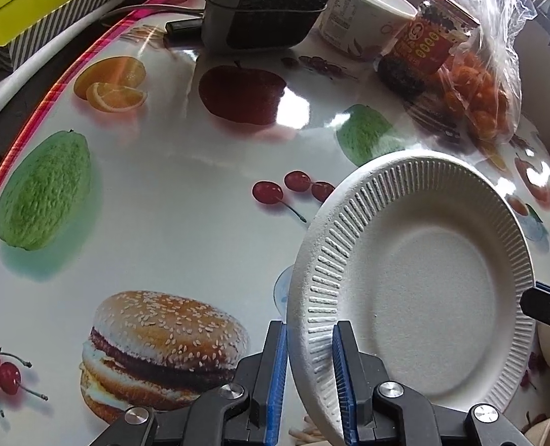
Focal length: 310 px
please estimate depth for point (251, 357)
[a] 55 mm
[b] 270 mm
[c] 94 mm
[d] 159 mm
c
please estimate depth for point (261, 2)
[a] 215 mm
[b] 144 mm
a
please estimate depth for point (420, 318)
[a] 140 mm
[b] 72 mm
a
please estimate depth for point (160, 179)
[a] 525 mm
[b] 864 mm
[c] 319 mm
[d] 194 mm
d
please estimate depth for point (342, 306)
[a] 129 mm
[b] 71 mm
a
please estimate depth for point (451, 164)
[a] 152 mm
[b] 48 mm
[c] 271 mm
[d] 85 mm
a
